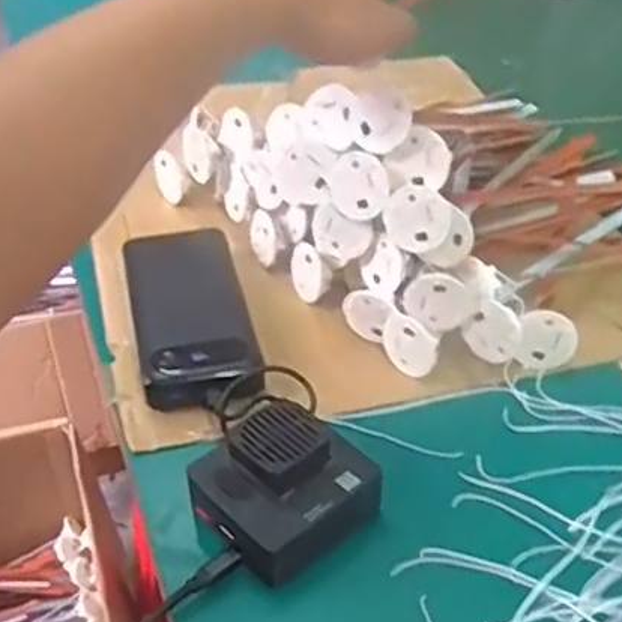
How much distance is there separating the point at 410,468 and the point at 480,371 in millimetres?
90

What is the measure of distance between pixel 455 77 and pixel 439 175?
1.274ft

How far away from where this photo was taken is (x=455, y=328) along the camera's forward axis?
1.704ft

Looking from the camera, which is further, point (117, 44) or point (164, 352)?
point (164, 352)

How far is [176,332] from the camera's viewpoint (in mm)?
518

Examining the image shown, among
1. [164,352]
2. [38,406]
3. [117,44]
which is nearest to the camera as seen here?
[117,44]

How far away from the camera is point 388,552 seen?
1.357 ft

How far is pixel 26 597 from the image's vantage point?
113.0cm

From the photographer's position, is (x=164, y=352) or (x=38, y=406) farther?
(x=38, y=406)

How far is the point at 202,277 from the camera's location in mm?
566

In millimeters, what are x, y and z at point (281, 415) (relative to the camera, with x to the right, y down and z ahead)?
(-15, 55, 433)

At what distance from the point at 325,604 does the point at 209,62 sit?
25.4 centimetres

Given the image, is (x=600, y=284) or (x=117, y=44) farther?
(x=600, y=284)

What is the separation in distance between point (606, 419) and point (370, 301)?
0.499 feet

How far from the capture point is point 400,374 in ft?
1.706

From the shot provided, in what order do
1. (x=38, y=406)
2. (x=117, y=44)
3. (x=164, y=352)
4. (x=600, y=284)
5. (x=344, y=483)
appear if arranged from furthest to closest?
(x=38, y=406) > (x=600, y=284) > (x=164, y=352) > (x=344, y=483) > (x=117, y=44)

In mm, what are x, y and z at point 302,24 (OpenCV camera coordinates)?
(-5, -131, 417)

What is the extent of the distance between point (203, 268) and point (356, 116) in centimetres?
14.1

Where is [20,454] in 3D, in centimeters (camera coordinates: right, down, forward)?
(-37.3, 18.5, 105.8)

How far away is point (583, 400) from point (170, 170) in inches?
14.13

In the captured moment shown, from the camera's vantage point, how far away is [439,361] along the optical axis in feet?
1.713

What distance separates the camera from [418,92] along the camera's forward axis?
32.63 inches

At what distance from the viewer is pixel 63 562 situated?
111.6 cm
